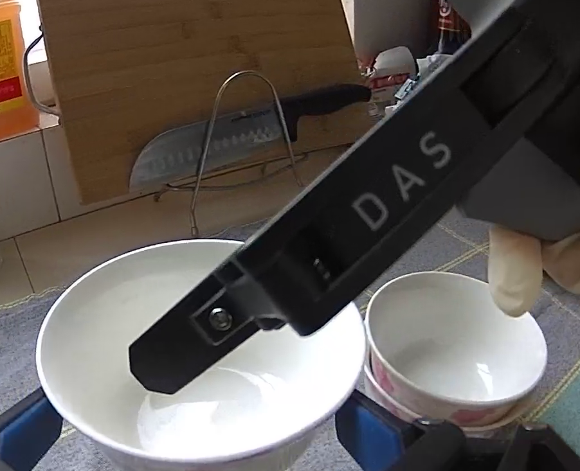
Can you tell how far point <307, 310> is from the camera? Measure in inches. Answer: 2.9 in
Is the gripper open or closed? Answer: The gripper is open, with its blue-tipped fingers spread wide apart.
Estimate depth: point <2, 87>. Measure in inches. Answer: 15.5 in
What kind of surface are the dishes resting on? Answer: They are on a surface covered by a grey-blue cloth with a pattern of lighter lines.
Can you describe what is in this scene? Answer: A large white bowl sits in front, partly hidden by a black bar marked DAS, with smaller stacked bowls with pink markings to its right. Behind them, a knife with a black handle and a wire stand are in front of a wooden board. Part of an orange container shows at the left edge.
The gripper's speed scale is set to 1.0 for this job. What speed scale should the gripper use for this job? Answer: A speed scale of 1.0.
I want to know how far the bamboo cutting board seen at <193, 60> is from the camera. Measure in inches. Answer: 17.5 in
